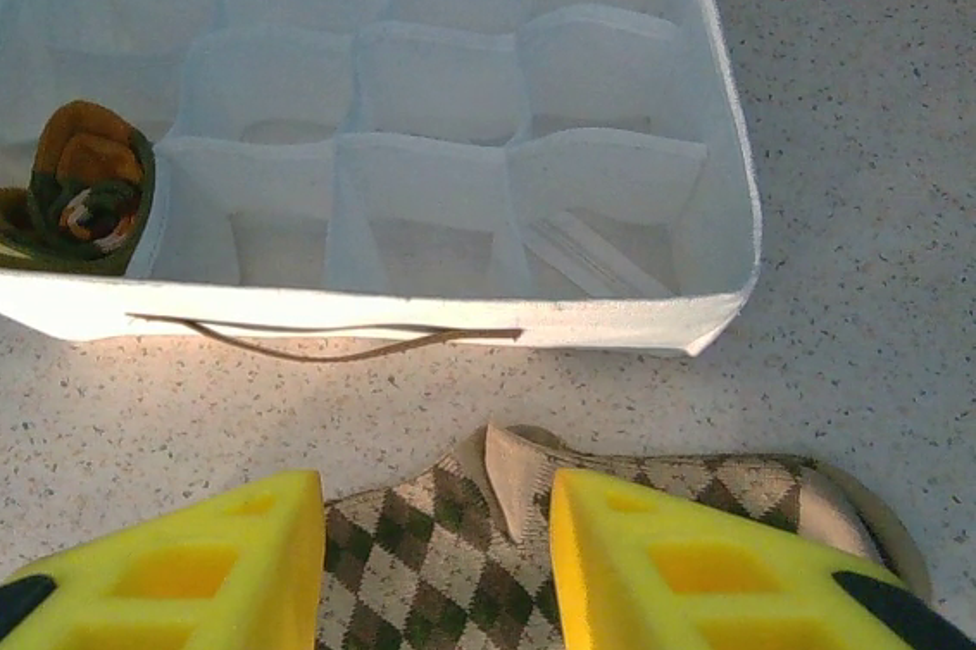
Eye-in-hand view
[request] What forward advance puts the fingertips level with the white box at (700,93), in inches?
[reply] That'd be 8.2 in.
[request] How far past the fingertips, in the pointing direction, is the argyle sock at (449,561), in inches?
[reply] The argyle sock at (449,561) is 5.1 in ahead.
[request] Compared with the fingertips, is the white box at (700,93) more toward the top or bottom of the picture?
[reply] The white box at (700,93) is nearer the top of the picture than the fingertips.
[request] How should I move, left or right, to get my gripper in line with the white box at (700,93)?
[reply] It's right for the white box at (700,93).
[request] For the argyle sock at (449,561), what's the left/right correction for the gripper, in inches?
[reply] 0.3 in right, approximately.
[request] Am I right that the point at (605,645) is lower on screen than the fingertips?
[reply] Yes.
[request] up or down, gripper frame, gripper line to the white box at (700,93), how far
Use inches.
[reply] That's 0.4 in up, gripper frame.
